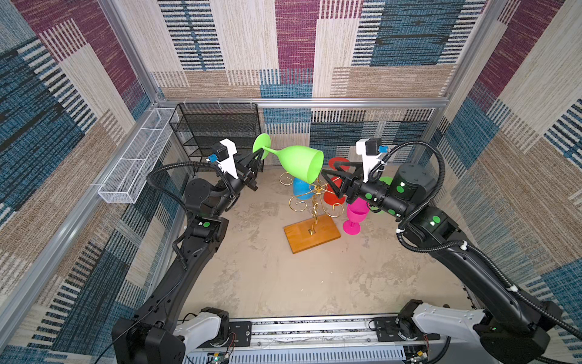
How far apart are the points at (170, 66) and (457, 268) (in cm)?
105.9
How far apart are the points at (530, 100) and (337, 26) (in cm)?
59.8
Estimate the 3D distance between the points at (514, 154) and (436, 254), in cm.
49.6
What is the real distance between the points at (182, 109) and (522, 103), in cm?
115.6
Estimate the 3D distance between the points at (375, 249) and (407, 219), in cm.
52.2
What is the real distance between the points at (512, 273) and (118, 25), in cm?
145.0
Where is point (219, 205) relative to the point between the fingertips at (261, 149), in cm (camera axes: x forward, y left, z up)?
-5.3, 9.3, -14.5
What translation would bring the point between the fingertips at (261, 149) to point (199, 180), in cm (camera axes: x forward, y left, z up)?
-11.8, 11.7, -8.8
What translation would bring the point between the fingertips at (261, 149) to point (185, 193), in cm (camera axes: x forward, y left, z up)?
-12.5, 14.2, -11.5
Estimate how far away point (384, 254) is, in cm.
91.9
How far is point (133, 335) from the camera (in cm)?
39.9
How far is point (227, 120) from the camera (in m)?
1.039
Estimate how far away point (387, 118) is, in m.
1.057
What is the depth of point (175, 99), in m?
0.943
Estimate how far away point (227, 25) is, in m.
0.749
